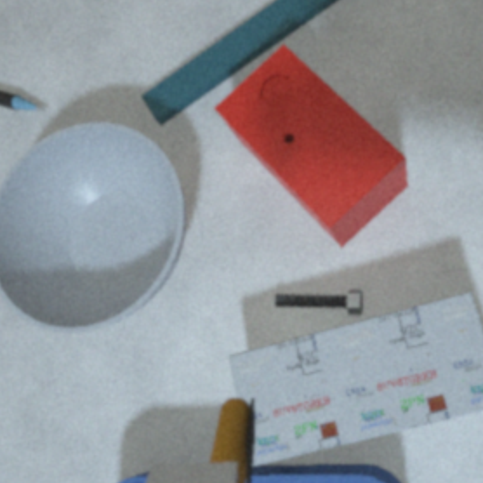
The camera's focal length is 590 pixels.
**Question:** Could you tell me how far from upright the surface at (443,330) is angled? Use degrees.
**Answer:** 90

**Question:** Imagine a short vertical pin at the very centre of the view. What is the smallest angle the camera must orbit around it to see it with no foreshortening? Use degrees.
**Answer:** 69

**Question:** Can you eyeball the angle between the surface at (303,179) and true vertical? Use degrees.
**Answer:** 90

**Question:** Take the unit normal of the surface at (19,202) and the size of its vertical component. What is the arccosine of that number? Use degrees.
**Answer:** 68

